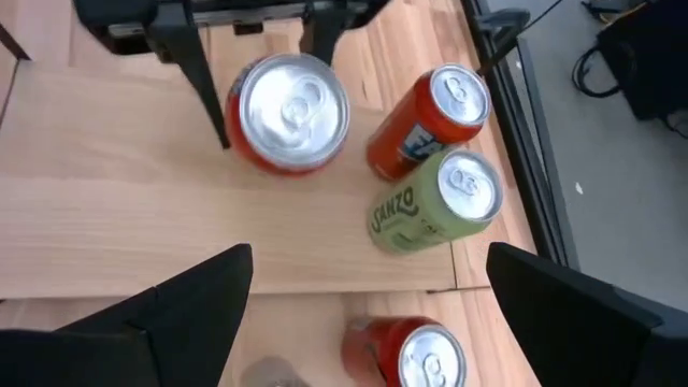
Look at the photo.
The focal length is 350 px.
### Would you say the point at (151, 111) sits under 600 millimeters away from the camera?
yes

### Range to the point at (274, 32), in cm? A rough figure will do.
The point at (274, 32) lies at roughly 44 centimeters from the camera.

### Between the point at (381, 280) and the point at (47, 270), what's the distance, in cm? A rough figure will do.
A straight line from the point at (381, 280) to the point at (47, 270) would be 27 centimeters long.

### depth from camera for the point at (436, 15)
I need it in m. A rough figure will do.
From where the picture was taken, the point at (436, 15) is about 0.54 meters away.

